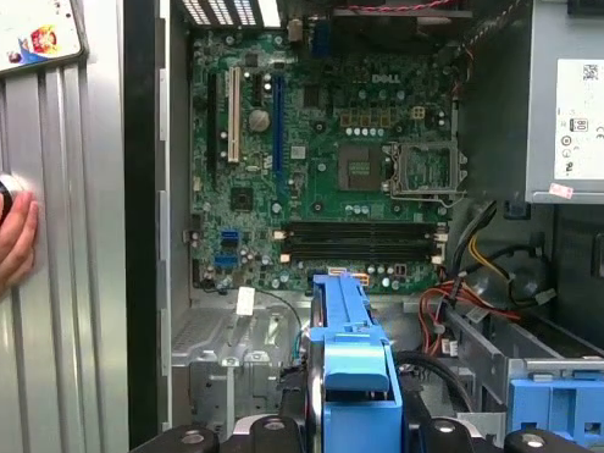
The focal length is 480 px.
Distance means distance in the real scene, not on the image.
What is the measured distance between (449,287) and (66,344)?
0.382m

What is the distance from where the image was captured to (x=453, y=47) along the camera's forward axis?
0.442m

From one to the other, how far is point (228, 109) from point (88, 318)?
0.252 meters

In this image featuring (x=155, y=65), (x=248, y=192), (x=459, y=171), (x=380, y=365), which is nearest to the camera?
(x=380, y=365)

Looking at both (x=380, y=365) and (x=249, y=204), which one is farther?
(x=249, y=204)

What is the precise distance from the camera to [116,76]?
468 mm

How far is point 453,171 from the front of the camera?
432 mm

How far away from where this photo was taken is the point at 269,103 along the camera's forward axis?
451 millimetres

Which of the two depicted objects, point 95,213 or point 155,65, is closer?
point 155,65

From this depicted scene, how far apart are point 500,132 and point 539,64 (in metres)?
0.061

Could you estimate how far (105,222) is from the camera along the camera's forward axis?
482 millimetres

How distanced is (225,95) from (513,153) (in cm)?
25.8

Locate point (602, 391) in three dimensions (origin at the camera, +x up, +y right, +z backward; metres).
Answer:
(-0.109, 0.198, -0.314)

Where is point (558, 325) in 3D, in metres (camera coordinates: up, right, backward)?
(-0.095, 0.245, -0.456)

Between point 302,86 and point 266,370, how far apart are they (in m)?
0.260

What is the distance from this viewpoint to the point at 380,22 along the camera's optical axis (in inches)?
12.57

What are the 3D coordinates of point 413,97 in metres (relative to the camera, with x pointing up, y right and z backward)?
(0.122, 0.105, -0.449)

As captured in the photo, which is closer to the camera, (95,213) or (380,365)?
(380,365)

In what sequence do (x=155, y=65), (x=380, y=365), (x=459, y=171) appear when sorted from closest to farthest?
1. (x=380, y=365)
2. (x=155, y=65)
3. (x=459, y=171)

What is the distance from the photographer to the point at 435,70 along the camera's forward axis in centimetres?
44.7

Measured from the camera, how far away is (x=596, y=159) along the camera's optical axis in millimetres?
312

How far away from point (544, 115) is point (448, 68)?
15.6cm

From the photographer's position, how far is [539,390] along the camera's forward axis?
0.316 metres
